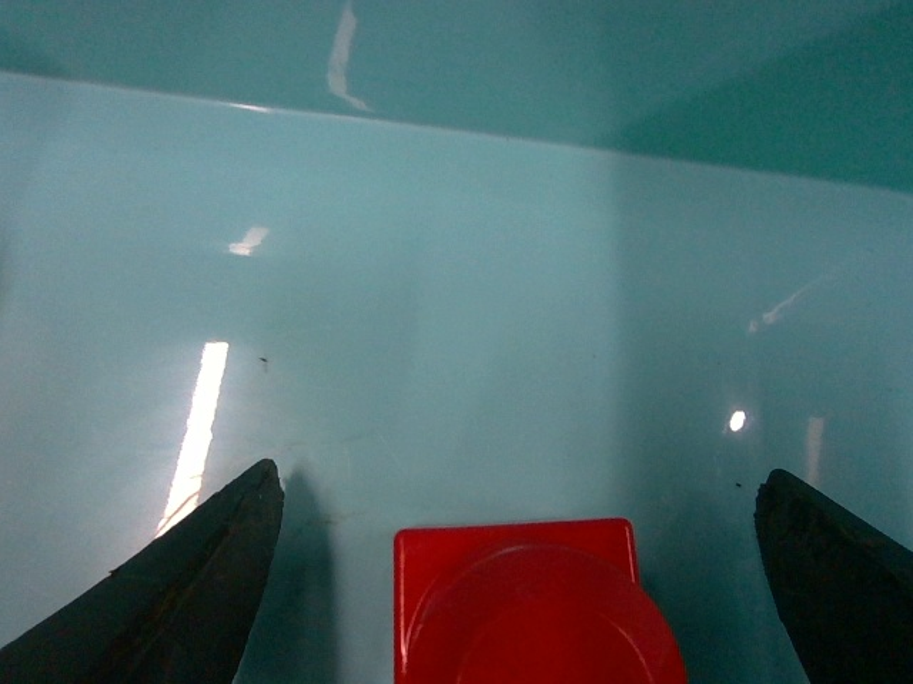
Given the gripper's current pointing direction, how far ahead of the fingertips is the blue box at column 458, row 287 (cm)? A rough figure will do. Spell it out.
=> Three centimetres
Do you need to move left to be aligned with the blue box at column 458, row 287? True or false?
=> True
The distance from the gripper fingertips to the red block at column 521, row 607 is what (cm)? A rough figure will do. Spell it out.
=> Four centimetres
